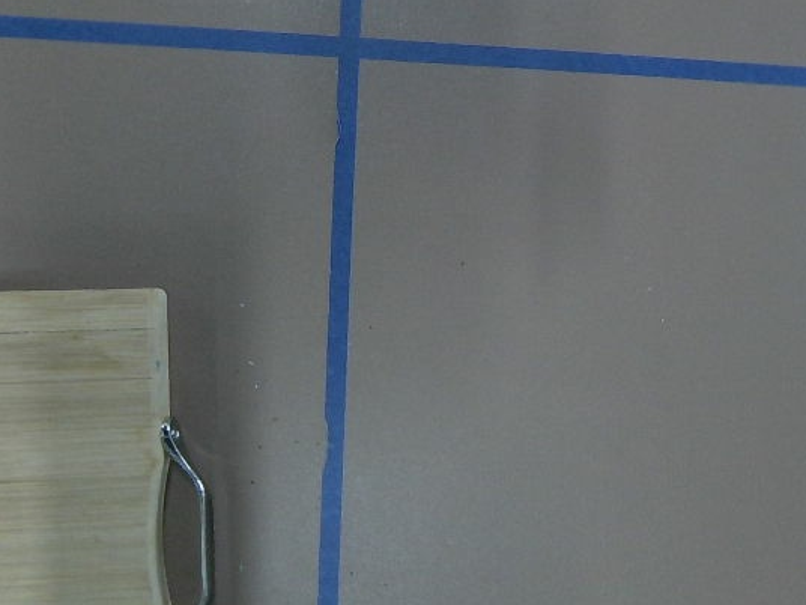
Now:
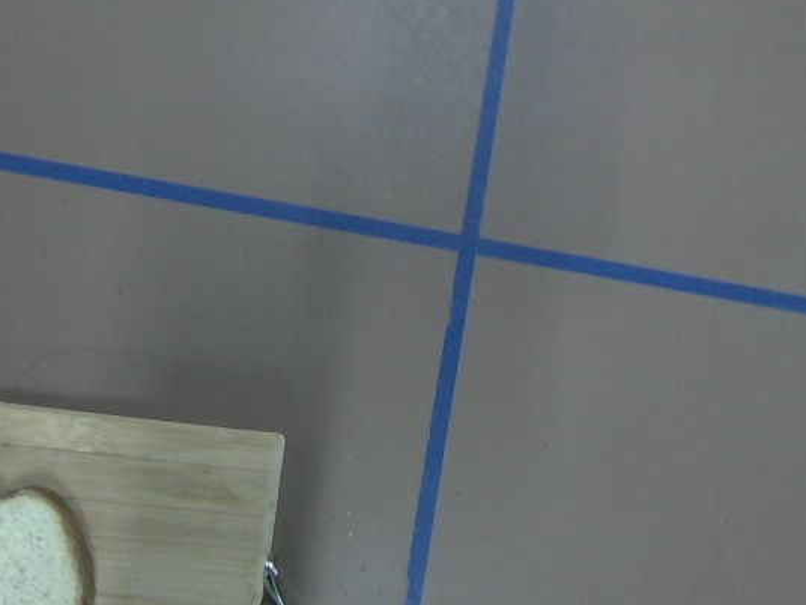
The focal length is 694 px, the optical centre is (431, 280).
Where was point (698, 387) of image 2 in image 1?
[626, 181]
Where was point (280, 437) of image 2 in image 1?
[157, 291]
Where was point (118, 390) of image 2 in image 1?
out of view
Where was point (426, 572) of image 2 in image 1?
[345, 415]
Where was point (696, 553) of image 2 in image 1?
[637, 359]
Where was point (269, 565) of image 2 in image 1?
[166, 427]
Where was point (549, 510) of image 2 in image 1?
[473, 335]
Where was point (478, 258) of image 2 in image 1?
[362, 62]
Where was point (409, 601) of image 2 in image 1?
[331, 447]
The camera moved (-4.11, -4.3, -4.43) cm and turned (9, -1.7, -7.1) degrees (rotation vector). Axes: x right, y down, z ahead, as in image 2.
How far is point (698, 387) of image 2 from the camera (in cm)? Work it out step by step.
In image 1: (626, 181)
Lens distortion: small
With the camera's turn undone = (626, 181) rotated by (-9, 1.7, 7.1) degrees = (651, 316)
Parallax in y = 316 - 387 = -71 px
Pixels from centre = 316 - 280 = 36 px
Depth = (focal length * move down - pixels from centre * move ahead) / parallax = (694 * (-4.3) - 36 * (-4.43)) / (-71) = (-2984.2 - (-159.48)) / (-71) = -2824.72 / (-71) = 39.8 cm
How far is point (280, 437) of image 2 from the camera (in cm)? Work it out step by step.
In image 1: (157, 291)
Lens distortion: small
With the camera's turn undone = (157, 291) rotated by (-9, 1.7, 7.1) degrees = (172, 367)
Parallax in x = 172 - 280 = -108 px
Pixels from centre = 172 - 431 = -259 px
Depth = (focal length * move right - pixels from centre * move ahead) / parallax = (694 * (-4.11) - (-259) * (-4.43)) / (-108) = (-2852.34 - 1147.37) / (-108) = -3999.71 / (-108) = 37.0 cm
